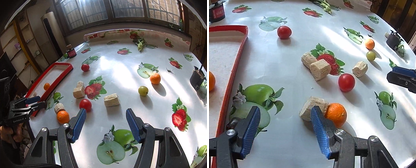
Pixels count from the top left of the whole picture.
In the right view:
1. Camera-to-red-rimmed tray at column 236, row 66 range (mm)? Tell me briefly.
It's roughly 173 millimetres from the lens.
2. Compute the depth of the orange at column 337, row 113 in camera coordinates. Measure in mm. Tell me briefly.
Depth: 160 millimetres.
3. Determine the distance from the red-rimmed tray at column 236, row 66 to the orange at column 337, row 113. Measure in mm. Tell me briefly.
roughly 175 millimetres
